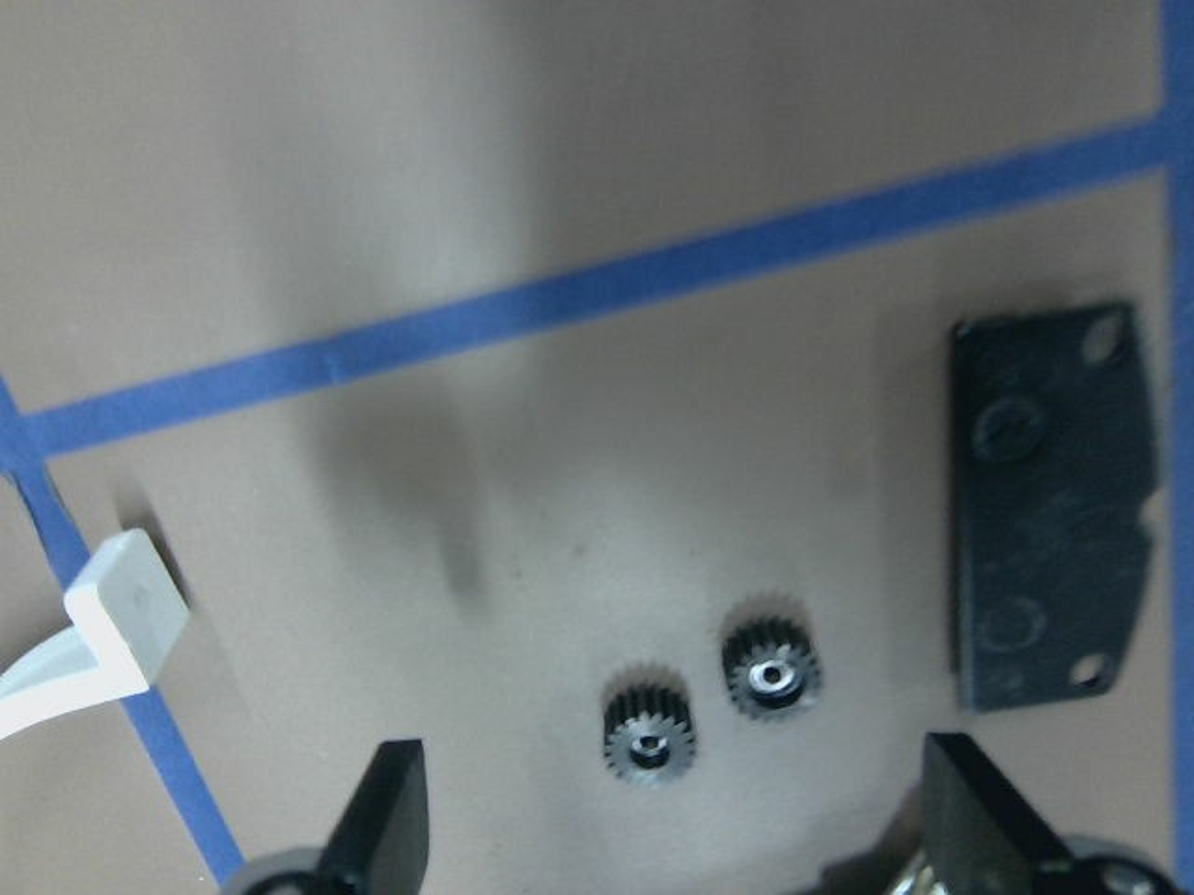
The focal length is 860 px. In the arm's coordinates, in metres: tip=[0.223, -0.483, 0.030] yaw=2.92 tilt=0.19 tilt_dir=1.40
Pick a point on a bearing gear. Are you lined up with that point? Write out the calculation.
Bearing gear: at (648, 722)
Spot straight below the gripper: (654, 644)
Error right in the picture ≈ -0.002 m
Error up in the picture ≈ -0.020 m
Picture right, in the arm's axes = (cos(yaw), sin(yaw)) = (cos(2.92), sin(2.92)) = (-0.976, 0.220)
Picture up, in the arm's axes = (-sin(yaw), cos(yaw)) = (-0.220, -0.976)
Move = error right * picture right + error up * picture up = -0.002 * (-0.976, 0.220) + (-0.020) * (-0.220, -0.976) = (0.006, 0.019) m
New position = tip + move = (0.223, -0.483) + (0.006, 0.019) = (0.229, -0.464) m
Distance to move = sqrt(0.006^2 + 0.019^2) = 0.01992 m
Lined up (within 0.02 m)? 0.01992 < 0.02, so yes
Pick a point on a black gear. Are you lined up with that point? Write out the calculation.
Black gear: at (769, 657)
Spot straight below the gripper: (654, 644)
Error right in the picture ≈ 0.024 m
Error up in the picture ≈ 0.001 m
Picture right, in the arm's axes = (cos(yaw), sin(yaw)) = (cos(2.92), sin(2.92)) = (-0.976, 0.220)
Picture up, in the arm's axes = (-sin(yaw), cos(yaw)) = (-0.220, -0.976)
Move = error right * picture right + error up * picture up = 0.024 * (-0.976, 0.220) + 0.001 * (-0.220, -0.976) = (-0.024, 0.004) m
New position = tip + move = (0.223, -0.483) + (-0.024, 0.004) = (0.199, -0.479) m
Distance to move = sqrt((-0.024)^2 + 0.004^2) = 0.024 m
Lined up (within 0.02 m)? 0.024 >= 0.02, so no
